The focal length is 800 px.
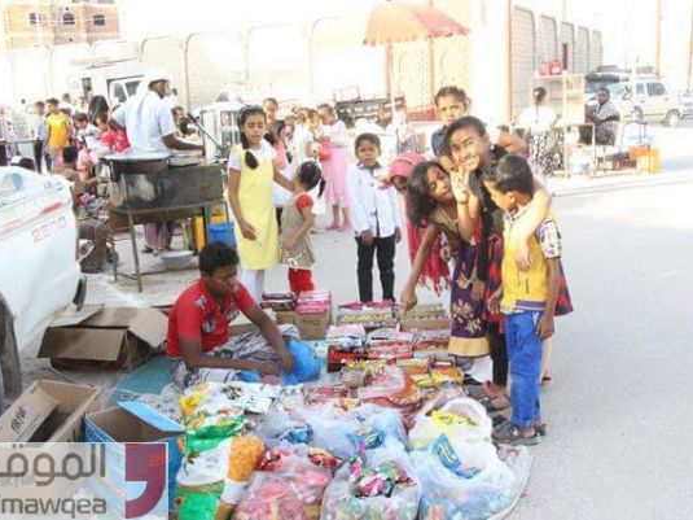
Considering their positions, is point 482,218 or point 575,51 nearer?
point 482,218

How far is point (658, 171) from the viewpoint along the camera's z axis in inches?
638

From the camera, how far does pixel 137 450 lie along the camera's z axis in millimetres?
3365

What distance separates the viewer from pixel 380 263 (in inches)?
269

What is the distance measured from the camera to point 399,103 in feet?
55.6

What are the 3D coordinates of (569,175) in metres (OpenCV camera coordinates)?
(4.49, -1.70, 16.07)

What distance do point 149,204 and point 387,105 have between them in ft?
77.0

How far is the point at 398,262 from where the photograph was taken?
9.31 m

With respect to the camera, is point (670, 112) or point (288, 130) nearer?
point (288, 130)

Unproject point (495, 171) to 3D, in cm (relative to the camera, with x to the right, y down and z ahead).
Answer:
(79, -47, 423)

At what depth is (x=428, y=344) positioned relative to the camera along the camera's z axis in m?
5.70

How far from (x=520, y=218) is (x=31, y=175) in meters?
3.53

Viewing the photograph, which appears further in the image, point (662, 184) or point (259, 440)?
point (662, 184)

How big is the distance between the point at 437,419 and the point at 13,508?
204 centimetres

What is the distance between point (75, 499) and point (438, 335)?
298 centimetres

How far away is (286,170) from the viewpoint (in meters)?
10.0

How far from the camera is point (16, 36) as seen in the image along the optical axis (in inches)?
2642

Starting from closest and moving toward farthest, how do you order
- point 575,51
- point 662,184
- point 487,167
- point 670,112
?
point 487,167
point 662,184
point 670,112
point 575,51

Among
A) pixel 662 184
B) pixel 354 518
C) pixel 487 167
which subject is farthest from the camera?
pixel 662 184

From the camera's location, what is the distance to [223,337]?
5.33 meters

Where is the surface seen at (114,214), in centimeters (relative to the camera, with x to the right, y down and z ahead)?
(-249, -49, 865)

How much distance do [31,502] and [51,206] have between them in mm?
2466

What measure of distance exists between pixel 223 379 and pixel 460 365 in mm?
1623
